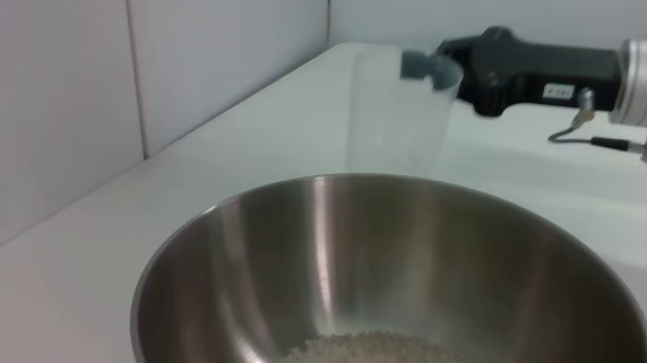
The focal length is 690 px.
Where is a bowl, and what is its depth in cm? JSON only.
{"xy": [560, 291], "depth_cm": 34.4}
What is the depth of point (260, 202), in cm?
37.7
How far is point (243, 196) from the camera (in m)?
0.37
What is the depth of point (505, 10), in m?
0.83
